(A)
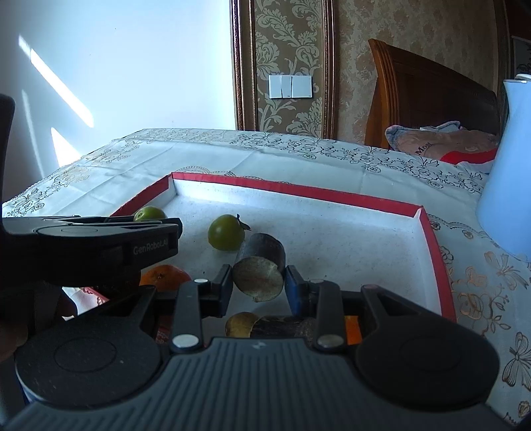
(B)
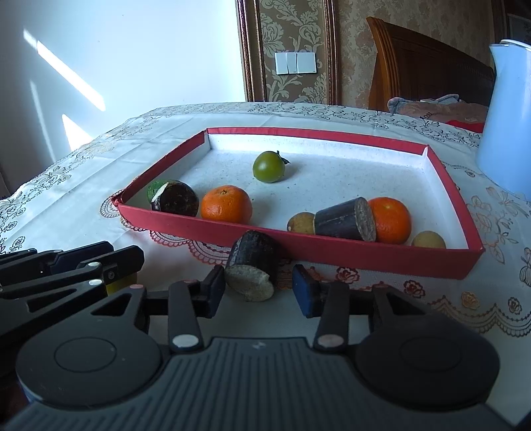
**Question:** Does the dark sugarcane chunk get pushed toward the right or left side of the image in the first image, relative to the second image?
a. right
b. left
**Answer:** b.

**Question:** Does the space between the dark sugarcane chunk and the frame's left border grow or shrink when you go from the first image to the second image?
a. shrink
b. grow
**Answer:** b.

